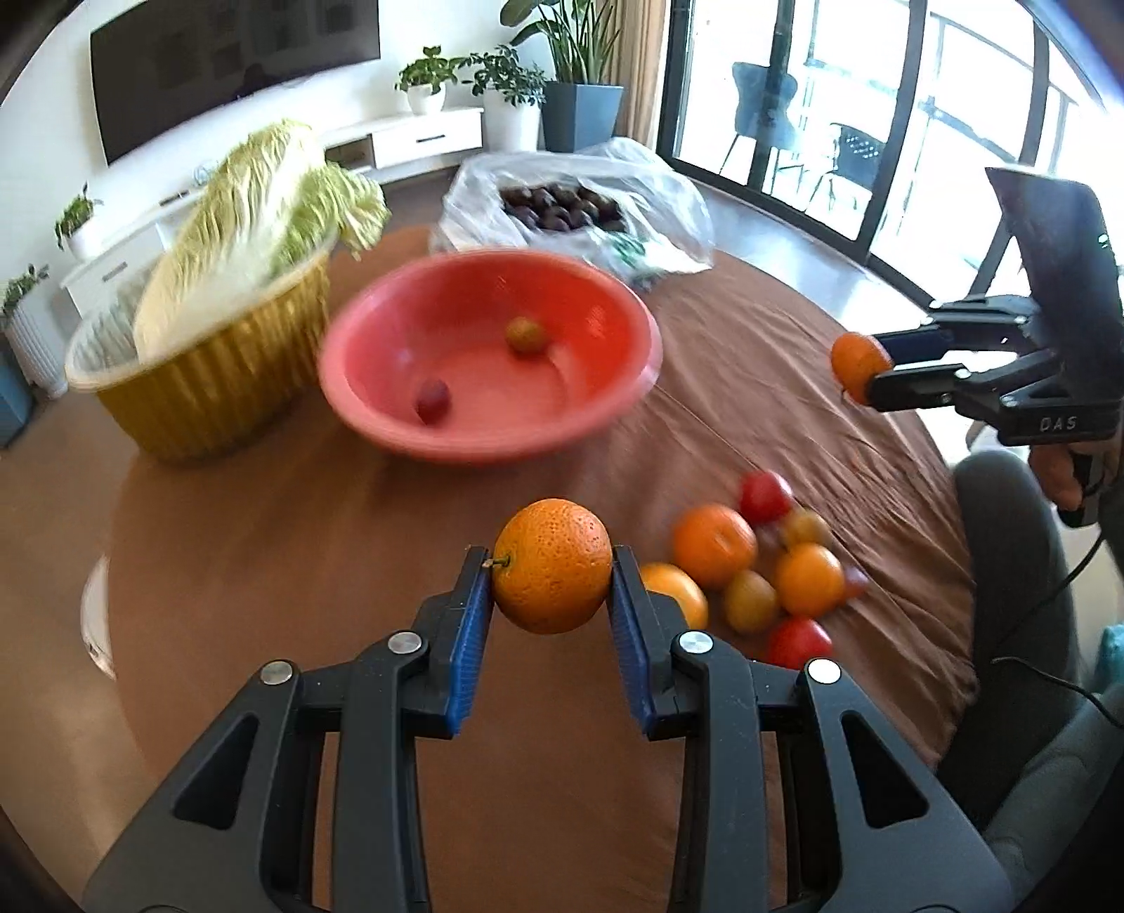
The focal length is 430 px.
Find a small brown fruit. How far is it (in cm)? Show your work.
Position in the image: (527, 336)
Endpoints: (510, 322), (542, 353)
Size in pixels = √((542 − 510)² + (353 − 322)²) = 45 px
True size ≈ 3.2 cm
Distance = focal length × true size / size in pixels = 430 × 3.2 / 45 = 30.6 cm
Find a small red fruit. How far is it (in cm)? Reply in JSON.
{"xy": [432, 400], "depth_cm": 25.9}
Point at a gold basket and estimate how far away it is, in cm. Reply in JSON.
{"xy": [204, 392], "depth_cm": 20.0}
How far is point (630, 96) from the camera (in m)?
1.89
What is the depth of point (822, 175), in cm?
165.5
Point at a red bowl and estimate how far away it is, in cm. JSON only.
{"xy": [619, 392], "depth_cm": 20.4}
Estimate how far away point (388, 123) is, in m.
1.42
